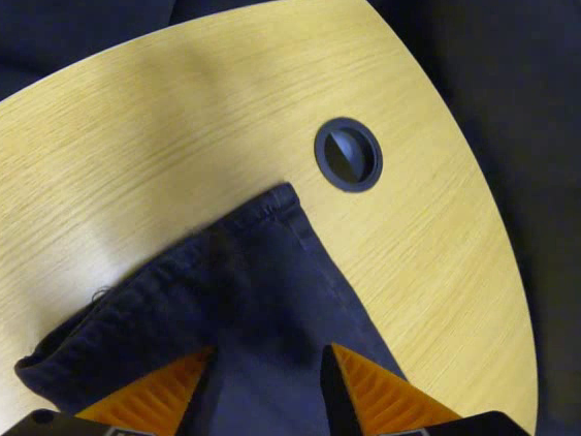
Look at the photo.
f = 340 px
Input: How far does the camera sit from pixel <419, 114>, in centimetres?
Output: 29.0
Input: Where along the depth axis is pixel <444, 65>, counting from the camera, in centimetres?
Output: 28.3
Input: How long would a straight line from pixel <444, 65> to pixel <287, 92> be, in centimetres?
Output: 18.6
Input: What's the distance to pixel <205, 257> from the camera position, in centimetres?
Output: 18.4
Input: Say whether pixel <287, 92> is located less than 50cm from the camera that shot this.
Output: yep
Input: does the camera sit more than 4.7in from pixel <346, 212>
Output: yep
